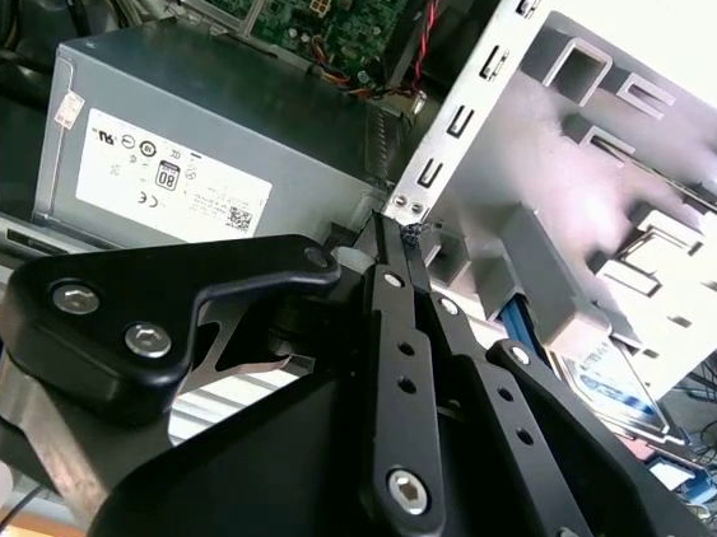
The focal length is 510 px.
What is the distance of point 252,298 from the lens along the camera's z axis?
3.85 inches

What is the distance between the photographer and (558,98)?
0.340 m

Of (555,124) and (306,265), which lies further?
(555,124)

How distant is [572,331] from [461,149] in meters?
0.131

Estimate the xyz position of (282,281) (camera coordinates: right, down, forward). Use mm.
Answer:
(-15, 3, 101)

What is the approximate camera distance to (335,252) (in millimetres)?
133

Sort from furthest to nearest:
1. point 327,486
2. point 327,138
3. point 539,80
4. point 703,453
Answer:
1. point 703,453
2. point 539,80
3. point 327,138
4. point 327,486

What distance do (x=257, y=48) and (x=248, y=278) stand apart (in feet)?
0.875

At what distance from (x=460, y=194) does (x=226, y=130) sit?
0.217m

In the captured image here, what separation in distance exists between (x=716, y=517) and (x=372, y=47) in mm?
2306

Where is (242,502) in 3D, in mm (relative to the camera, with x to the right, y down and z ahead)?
(-14, 28, 60)

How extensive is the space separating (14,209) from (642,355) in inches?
19.19

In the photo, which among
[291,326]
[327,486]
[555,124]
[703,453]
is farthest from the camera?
[703,453]

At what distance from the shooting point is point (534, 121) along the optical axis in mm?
348

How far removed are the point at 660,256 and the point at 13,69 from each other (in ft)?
1.568

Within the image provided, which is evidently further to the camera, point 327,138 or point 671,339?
point 671,339

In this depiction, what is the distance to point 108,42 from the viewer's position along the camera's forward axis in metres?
0.209

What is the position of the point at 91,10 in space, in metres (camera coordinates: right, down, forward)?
(-0.166, -0.160, 0.308)

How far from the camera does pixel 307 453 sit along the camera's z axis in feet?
0.234

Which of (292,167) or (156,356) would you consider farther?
(292,167)

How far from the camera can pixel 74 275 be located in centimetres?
7.8

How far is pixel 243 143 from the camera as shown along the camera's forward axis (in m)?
0.204

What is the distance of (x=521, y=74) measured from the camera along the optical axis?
332 millimetres
